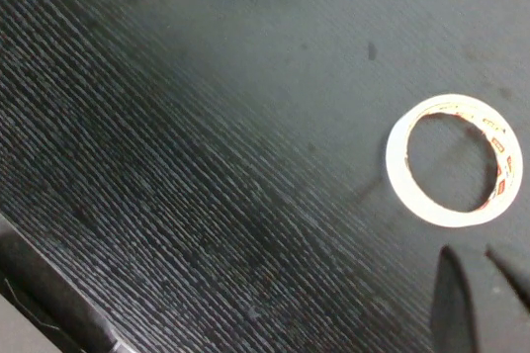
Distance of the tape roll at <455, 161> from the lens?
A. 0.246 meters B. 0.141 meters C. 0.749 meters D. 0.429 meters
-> D. 0.429 meters
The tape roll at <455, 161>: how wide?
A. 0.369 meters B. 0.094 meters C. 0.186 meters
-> B. 0.094 meters
